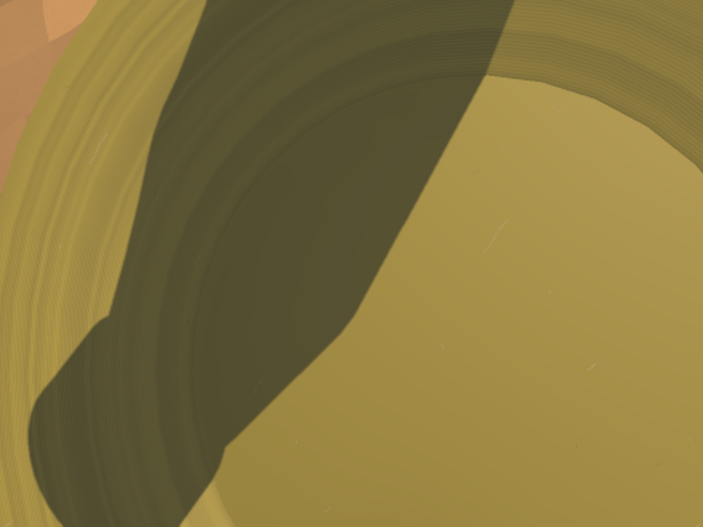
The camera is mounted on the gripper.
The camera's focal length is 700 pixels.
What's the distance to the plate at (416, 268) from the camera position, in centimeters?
13.1 centimeters
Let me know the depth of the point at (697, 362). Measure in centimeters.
11.1 centimeters
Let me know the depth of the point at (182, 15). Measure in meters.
0.137 meters
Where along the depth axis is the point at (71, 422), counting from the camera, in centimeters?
15.0 centimeters
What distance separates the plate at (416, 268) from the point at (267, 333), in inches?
1.4 inches
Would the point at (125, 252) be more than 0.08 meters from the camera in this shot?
yes
